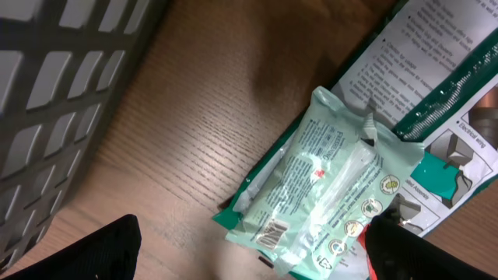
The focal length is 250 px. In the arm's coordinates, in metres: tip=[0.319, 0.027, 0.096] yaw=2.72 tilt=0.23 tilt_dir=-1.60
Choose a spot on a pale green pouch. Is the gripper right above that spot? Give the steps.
Pale green pouch: at (332, 183)
Where the gripper would land: (262, 149)
Error right in the picture ≈ 0.048 m
Error up in the picture ≈ -0.011 m
Picture right, in the arm's axes = (cos(yaw), sin(yaw)) = (cos(2.72), sin(2.72)) = (-0.912, 0.409)
Picture up, in the arm's axes = (-sin(yaw), cos(yaw)) = (-0.409, -0.912)
Move = error right × picture right + error up × picture up = 0.048 × (-0.912, 0.409) + (-0.011) × (-0.409, -0.912) = (-0.039, 0.030) m
Goal = tip + move = (0.319, 0.027) + (-0.039, 0.030) = (0.280, 0.057) m
Length of the move = √((-0.039)² + 0.030²) = 0.049 m
Lined up (within 0.02 m)? 0.049 ≥ 0.02, so no
